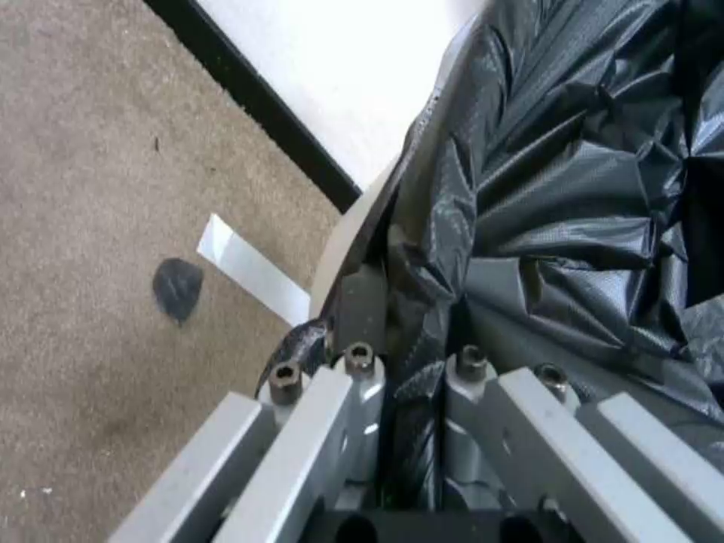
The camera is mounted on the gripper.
- Which is farther from the spot the photo was taken from, point 285,105 or point 129,305?
- point 285,105
- Compute the depth of point 154,325 in camera coordinates. Answer in cm.
- 39.7 cm
- Judging from the image, how far is point 140,436 from point 229,317 (cm)?
- 13.6 cm
- Which is further into the scene, point 51,258 or point 188,183?
- point 188,183
- How far is point 229,317 from me, looking through this camera (cm)?
- 46.0 cm
- Estimate depth: point 140,436. Answer in cm.
- 36.5 cm
